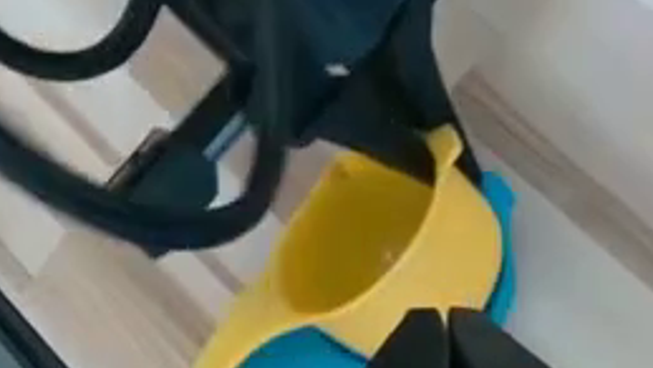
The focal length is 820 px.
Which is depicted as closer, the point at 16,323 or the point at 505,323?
the point at 505,323

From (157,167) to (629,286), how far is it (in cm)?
20.4

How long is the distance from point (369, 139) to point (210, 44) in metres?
0.06

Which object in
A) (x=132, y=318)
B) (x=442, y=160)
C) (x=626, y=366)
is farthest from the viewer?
(x=132, y=318)

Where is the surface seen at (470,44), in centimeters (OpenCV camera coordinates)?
(6.4, -6.2, 36.5)

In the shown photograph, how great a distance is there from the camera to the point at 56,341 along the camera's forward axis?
1.466ft

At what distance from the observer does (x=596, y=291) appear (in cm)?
34.0

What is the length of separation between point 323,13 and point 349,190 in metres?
0.12

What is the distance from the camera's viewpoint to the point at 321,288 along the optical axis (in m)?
0.31

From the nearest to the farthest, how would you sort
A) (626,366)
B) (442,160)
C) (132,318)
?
(442,160) < (626,366) < (132,318)

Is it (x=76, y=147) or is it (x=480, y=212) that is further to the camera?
(x=76, y=147)

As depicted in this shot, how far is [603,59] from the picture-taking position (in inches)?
13.50

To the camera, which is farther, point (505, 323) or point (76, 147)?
point (76, 147)

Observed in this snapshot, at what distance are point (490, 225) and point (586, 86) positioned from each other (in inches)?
3.55

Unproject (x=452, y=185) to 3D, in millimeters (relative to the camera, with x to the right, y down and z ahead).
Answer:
(43, 0, 278)

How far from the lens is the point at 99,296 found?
1.434 ft

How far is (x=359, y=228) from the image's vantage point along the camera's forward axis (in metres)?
0.33

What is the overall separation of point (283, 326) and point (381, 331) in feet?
0.11

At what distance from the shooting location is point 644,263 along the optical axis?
33.4 cm

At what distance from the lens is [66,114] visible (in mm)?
447

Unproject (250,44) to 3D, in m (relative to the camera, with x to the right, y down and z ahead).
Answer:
(-0.022, -0.041, 0.245)

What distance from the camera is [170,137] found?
24.7 centimetres

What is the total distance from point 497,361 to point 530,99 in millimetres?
283
